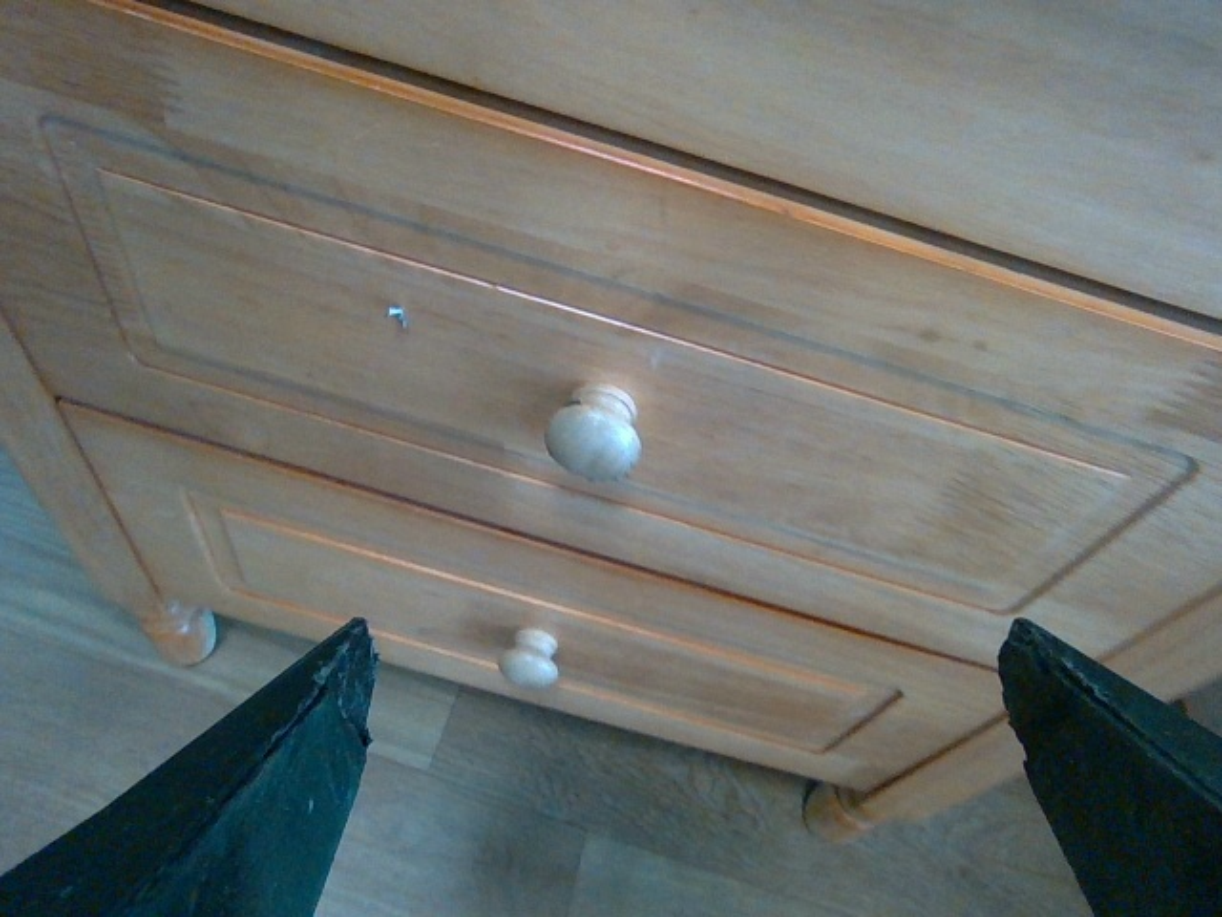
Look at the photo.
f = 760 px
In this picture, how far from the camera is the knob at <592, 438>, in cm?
19.4

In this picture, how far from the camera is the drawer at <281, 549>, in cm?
31.1

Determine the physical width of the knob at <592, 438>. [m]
0.024

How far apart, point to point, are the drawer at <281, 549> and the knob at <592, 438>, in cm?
18.1

